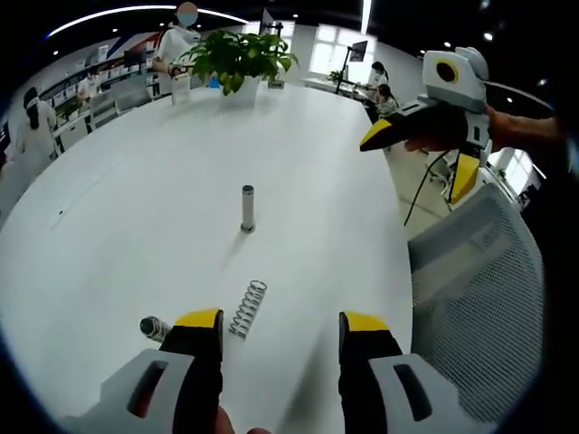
Question: what is distance of point (322, 193) to the camera
Reply in plain English.
Answer: It's about 0.284 m away.

Question: what is distance of the spring at (246, 309) to the camera
Reply in plain English.
Answer: It's about 0.153 m away.

Question: what is distance of the pin at (246, 208) to the camera
Reply in plain English.
Answer: It's about 0.190 m away.

Question: what is distance of point (383, 259) to the camera
Reply in plain English.
Answer: It's about 0.214 m away.

Question: what is distance of point (427, 158) to the camera
Reply in plain English.
Answer: It's about 2.637 m away.

Question: what is distance of point (340, 285) to the camera
Reply in plain English.
Answer: It's about 0.183 m away.

